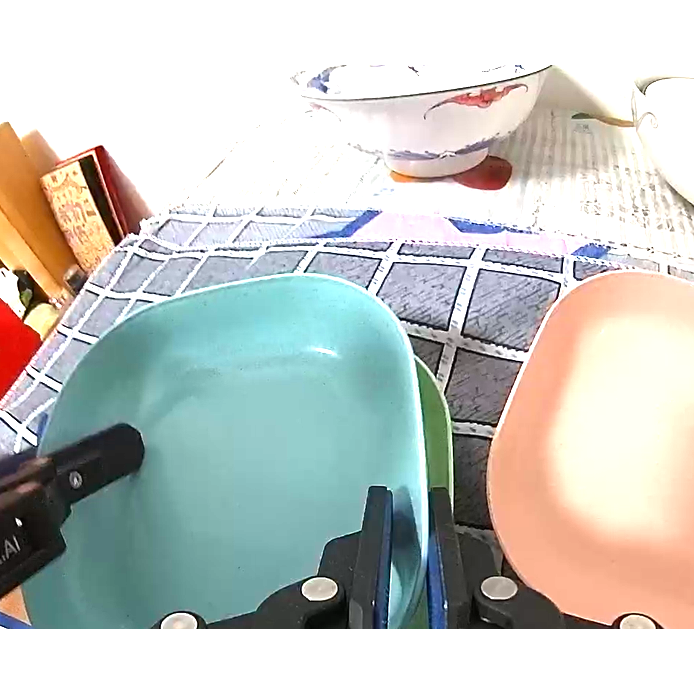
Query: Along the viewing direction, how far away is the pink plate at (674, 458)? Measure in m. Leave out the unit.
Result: 0.13
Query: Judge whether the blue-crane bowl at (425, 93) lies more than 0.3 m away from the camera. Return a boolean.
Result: False
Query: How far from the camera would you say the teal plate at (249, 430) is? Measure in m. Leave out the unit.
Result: 0.16
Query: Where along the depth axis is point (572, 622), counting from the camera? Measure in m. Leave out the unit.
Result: 0.06
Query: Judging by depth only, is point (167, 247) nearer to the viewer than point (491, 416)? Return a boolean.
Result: False
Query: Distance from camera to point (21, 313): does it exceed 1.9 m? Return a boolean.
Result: False
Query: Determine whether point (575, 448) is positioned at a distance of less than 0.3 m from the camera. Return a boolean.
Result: True
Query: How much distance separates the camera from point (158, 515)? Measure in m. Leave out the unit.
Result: 0.16
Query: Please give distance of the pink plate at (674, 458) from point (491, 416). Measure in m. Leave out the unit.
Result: 0.07
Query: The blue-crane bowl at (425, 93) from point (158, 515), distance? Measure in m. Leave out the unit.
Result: 0.22
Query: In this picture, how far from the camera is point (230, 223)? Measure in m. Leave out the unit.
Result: 0.30
